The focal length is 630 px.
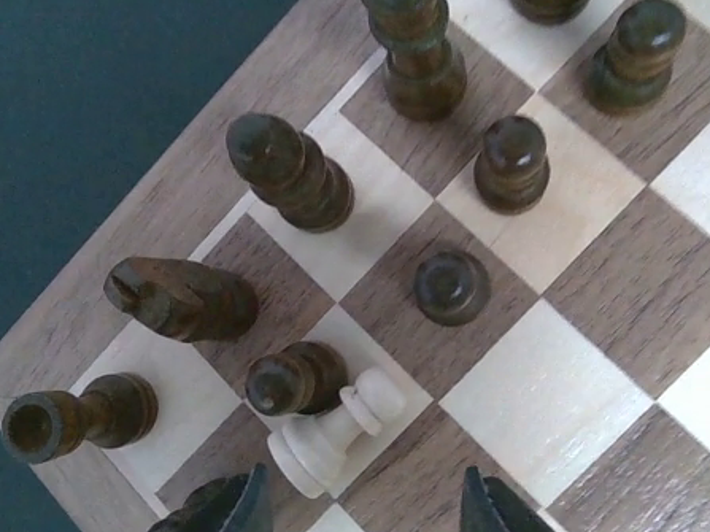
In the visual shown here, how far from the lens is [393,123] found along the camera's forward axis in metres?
0.137

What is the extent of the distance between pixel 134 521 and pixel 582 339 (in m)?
0.108

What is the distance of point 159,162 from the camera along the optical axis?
0.149 meters

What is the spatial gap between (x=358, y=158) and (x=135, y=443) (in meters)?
0.083

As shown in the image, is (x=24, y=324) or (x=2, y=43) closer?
(x=24, y=324)

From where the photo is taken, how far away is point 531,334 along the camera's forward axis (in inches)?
4.94

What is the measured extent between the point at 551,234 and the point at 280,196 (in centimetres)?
5.6

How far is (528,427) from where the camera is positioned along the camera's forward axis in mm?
124

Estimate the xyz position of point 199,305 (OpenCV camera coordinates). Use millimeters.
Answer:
(-28, 7, 113)

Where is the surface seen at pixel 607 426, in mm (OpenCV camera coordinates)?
(50, 32, 120)

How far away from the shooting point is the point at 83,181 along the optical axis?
180 millimetres

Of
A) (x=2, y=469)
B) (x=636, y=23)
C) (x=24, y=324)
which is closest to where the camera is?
(x=636, y=23)

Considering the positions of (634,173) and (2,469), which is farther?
(2,469)

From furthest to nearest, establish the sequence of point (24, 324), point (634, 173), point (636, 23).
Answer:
point (24, 324) → point (634, 173) → point (636, 23)

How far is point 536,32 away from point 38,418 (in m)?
0.126

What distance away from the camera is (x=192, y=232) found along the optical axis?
0.145 meters

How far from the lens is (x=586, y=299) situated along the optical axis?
124mm

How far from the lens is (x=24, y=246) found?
18.3 cm

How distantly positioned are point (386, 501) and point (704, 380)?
0.222ft

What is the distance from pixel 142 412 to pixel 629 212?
0.112 m

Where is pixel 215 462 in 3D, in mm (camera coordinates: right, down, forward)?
(-31, 44, 138)

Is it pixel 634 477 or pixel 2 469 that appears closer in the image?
pixel 634 477

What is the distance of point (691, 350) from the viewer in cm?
11.8
